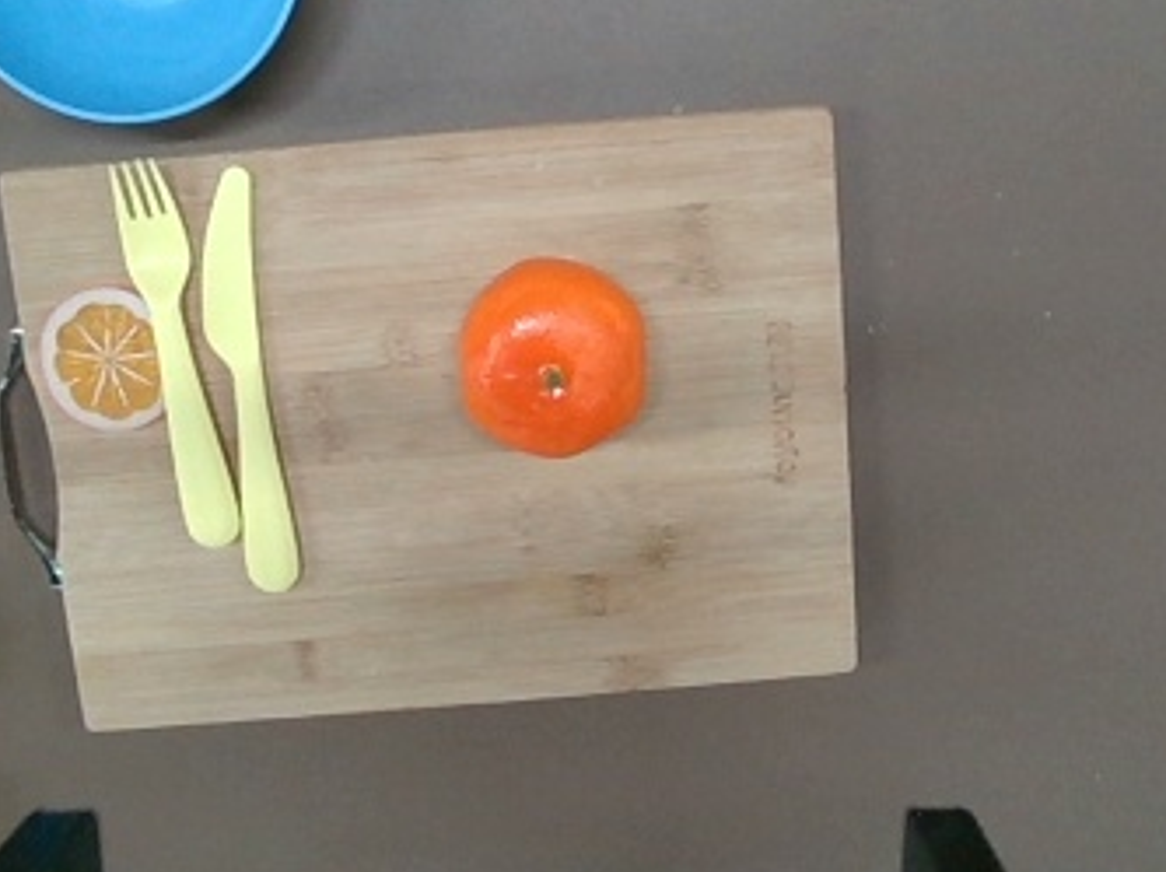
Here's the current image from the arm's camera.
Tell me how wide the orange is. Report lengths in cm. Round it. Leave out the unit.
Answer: 7
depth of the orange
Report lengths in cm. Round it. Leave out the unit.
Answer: 49
